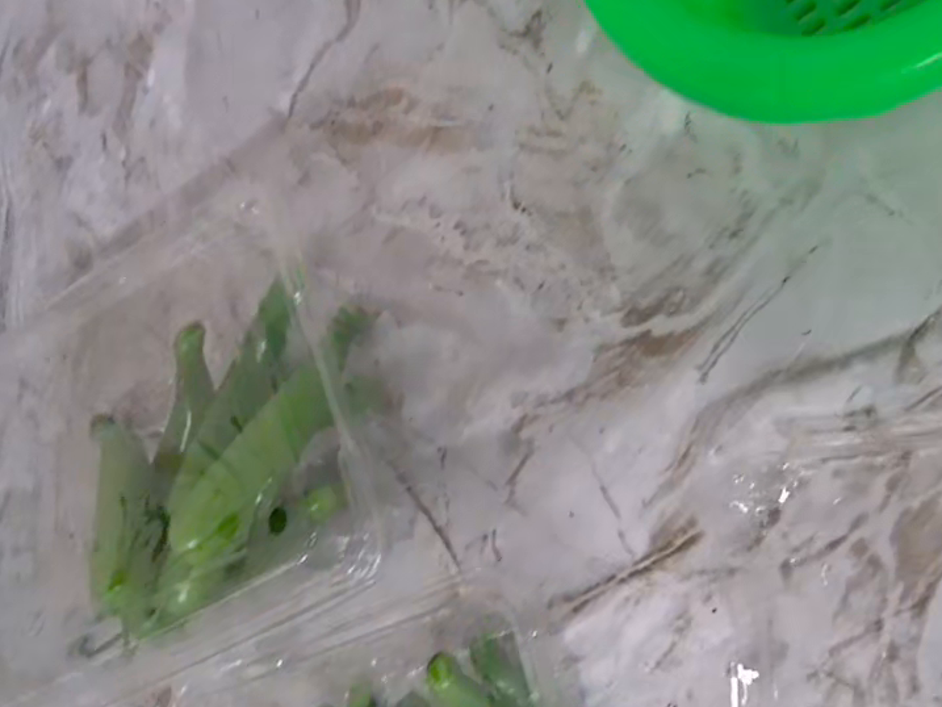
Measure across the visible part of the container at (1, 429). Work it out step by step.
Physical size ≈ 17.0 cm
Opposite edges: (77, 284), (222, 662)
Size in pixels = √((222 − 77)² + (662 − 284)²) = 405 px
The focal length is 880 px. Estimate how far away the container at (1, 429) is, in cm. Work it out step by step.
Depth = focal length × physical size ÷ size in pixels = 880 × 17.0 ÷ 405 = 36.9 cm
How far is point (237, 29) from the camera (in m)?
0.368
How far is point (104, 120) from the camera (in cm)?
39.0
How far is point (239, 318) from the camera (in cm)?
35.5
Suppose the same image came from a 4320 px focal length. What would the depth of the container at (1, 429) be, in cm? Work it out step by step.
Depth = focal length × physical size ÷ size in pixels = 4320 × 17.0 ÷ 405 = 181.3 cm
